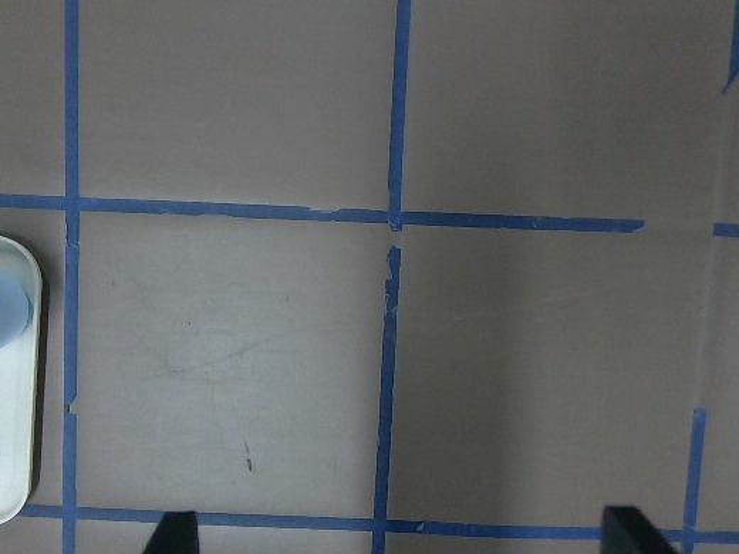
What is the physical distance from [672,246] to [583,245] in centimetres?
6.7

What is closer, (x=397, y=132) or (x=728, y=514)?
(x=397, y=132)

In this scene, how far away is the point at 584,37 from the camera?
0.483 meters

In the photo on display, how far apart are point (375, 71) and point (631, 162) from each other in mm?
199

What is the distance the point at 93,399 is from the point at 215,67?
0.870ft

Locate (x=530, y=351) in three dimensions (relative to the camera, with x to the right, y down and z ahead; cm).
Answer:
(12.1, 5.6, 50.1)

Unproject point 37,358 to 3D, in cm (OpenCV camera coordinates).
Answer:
(-24.8, 6.1, 48.4)

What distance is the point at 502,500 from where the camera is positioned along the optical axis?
51.0cm

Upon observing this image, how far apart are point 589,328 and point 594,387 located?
0.045 metres

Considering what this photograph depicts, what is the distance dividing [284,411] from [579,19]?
359mm

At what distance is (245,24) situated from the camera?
1.555 ft

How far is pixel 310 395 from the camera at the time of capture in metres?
0.498

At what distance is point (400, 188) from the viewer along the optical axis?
1.599 ft

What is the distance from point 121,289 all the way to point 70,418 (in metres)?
0.108

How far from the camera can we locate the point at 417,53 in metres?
0.480

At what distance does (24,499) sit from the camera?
0.489 m

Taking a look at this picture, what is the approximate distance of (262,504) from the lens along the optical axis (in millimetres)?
504

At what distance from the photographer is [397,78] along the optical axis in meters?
0.481

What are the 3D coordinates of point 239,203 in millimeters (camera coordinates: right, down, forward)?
(-96, -54, 485)

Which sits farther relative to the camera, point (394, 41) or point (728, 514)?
point (728, 514)

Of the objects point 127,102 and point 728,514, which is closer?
point 127,102
